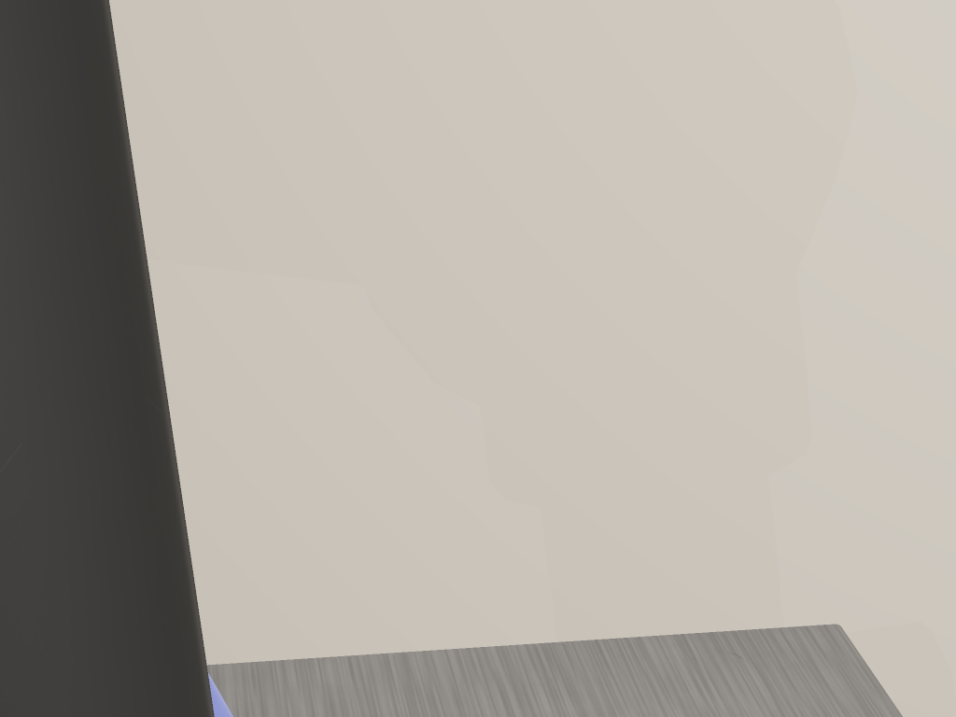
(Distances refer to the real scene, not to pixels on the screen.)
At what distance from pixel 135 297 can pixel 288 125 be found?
2285 millimetres

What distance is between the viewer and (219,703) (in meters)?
0.599

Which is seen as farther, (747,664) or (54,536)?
(747,664)

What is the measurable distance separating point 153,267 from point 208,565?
0.338 meters

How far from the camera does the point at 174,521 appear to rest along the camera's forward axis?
483mm

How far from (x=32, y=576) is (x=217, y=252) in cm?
235.9

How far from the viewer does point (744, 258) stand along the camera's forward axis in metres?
2.632

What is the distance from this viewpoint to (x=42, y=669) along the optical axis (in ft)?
1.521

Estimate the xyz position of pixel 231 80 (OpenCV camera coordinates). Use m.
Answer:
(-0.254, -0.287, 2.745)

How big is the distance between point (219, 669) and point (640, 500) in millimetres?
1823

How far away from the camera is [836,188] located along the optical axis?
8.478 feet

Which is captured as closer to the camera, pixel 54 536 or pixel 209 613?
pixel 54 536

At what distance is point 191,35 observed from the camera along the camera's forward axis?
274.4cm

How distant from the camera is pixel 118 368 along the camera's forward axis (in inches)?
18.30

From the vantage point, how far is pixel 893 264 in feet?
8.492

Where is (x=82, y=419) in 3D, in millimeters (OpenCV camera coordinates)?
(-68, 11, 459)

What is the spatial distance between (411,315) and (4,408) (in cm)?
230.8

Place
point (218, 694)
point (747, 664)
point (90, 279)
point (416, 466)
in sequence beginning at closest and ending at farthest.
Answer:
1. point (90, 279)
2. point (218, 694)
3. point (747, 664)
4. point (416, 466)

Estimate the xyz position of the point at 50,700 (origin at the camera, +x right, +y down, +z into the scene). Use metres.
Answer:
(-0.075, 0.060, 0.465)

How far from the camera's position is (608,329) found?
2.697 metres

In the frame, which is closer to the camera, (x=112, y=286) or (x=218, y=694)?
(x=112, y=286)

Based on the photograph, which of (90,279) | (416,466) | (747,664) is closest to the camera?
(90,279)

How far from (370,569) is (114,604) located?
2.395 metres
